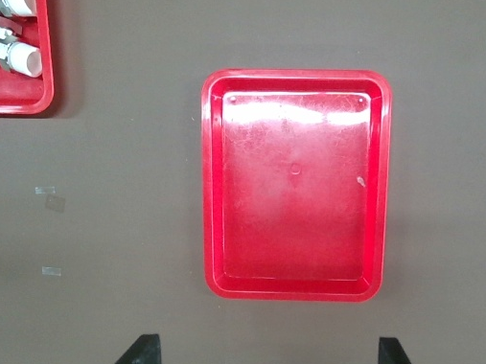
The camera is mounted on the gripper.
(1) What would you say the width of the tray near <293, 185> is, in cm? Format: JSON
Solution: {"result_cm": 26.6}
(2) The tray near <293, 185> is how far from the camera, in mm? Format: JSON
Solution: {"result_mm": 563}
